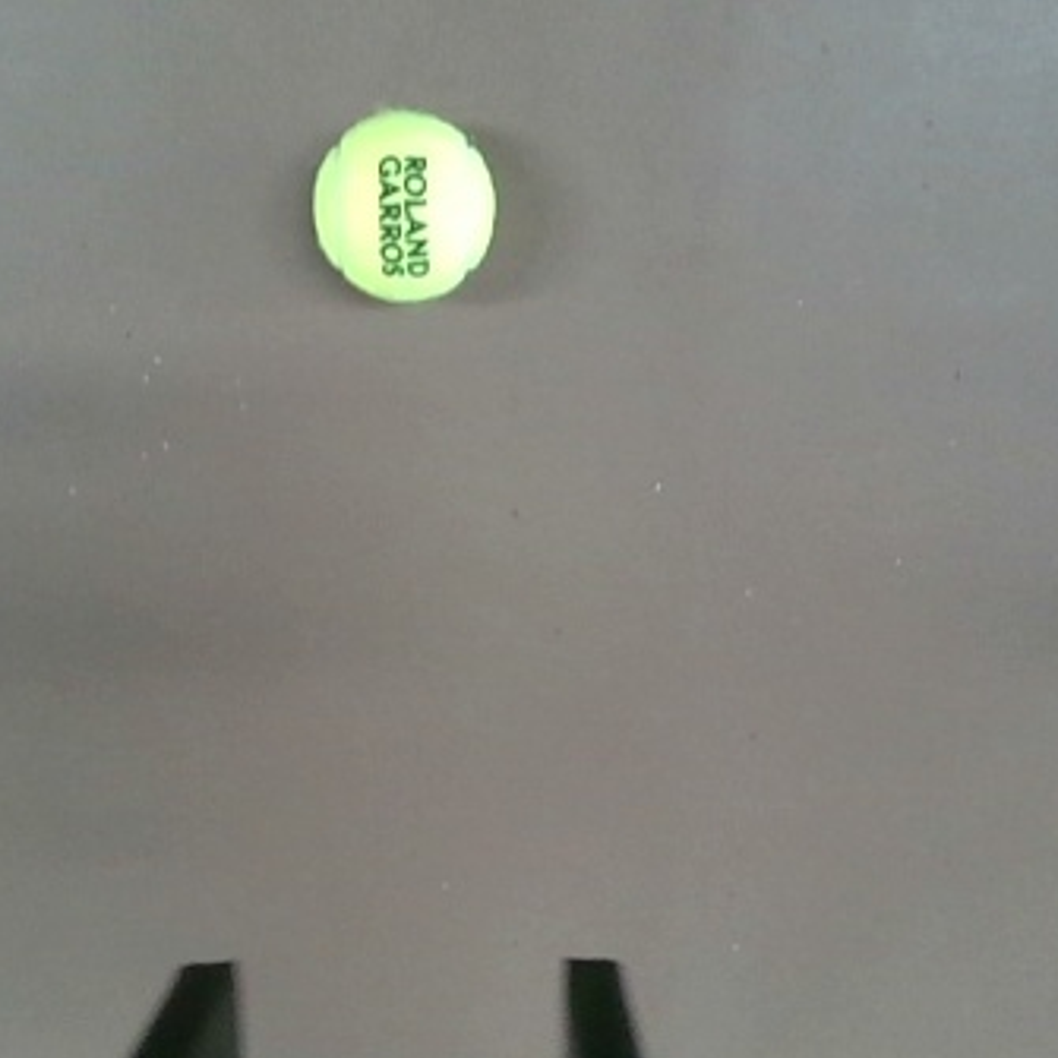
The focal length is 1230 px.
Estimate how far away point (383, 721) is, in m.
0.567
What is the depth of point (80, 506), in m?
0.538
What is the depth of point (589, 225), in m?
0.493
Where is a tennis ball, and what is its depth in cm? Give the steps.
Position in the image: (399, 206)
Edges: (404, 112), (404, 304)
Span in pixels = 304 - 112 = 192 px
Actual span ≈ 6.8 cm
Depth = focal length × actual span / span in pixels = 1230 × 6.8 / 192 = 43.6 cm
